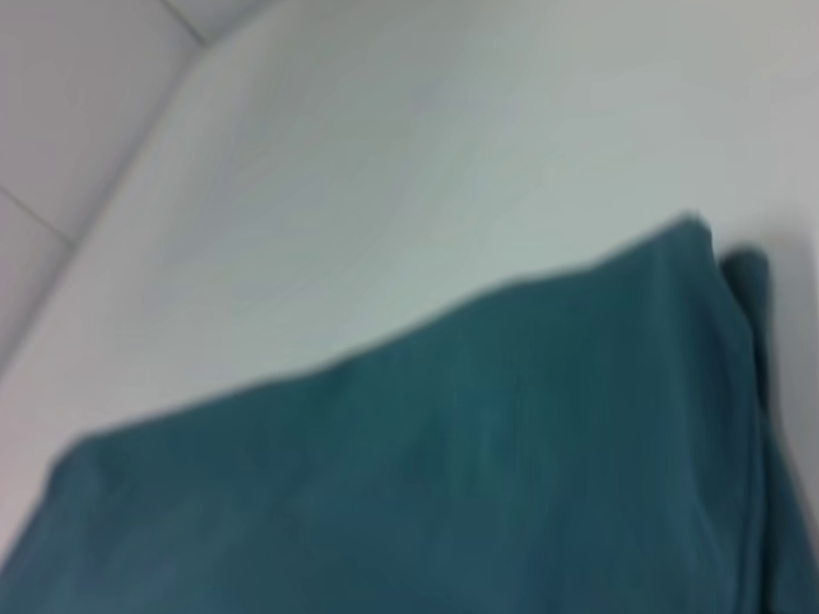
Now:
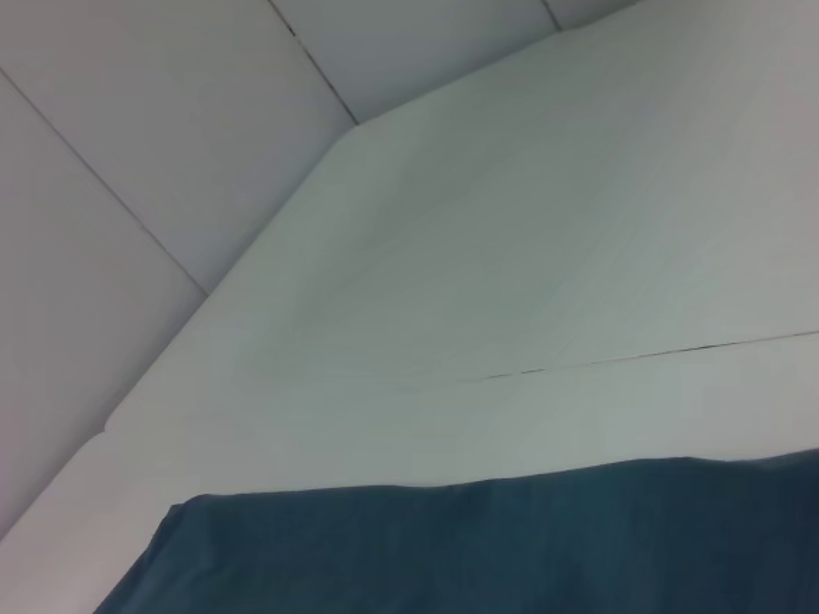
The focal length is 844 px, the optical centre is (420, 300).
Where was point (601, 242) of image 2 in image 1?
[438, 111]
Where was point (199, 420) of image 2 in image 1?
[79, 366]
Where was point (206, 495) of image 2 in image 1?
[89, 433]
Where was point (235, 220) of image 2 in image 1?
[91, 168]
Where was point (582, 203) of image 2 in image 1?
[419, 80]
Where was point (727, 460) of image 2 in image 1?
[555, 275]
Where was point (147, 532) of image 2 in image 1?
[40, 479]
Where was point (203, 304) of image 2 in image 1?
[73, 258]
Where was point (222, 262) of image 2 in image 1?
[86, 213]
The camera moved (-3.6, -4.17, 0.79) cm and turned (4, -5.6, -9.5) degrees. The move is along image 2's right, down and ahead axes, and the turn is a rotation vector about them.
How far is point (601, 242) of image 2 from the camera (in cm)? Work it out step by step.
In image 1: (438, 111)
Lens distortion: small
Corrected for the turn = (438, 111) rotated by (-4, 5.6, 9.5) degrees = (546, 183)
Parallax in y = 183 - 242 = -59 px
Pixels from centre = 183 - 300 = -117 px
Depth = (focal length × move down - pixels from centre × move ahead) / parallax = (844 × (-4.17) - (-117) × 0.79) / (-59) = (-3519.48 - (-92.43)) / (-59) = -3427.05 / (-59) = 58.1 cm
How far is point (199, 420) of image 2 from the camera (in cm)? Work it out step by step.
In image 1: (79, 366)
Lens distortion: small
Corrected for the turn = (79, 366) rotated by (-4, 5.6, 9.5) degrees = (159, 373)
Parallax in y = 373 - 420 = -47 px
Pixels from centre = 373 - 300 = 73 px
Depth = (focal length × move down - pixels from centre × move ahead) / parallax = (844 × (-4.17) - 73 × 0.79) / (-47) = (-3519.48 - 57.67) / (-47) = -3577.15 / (-47) = 76.1 cm
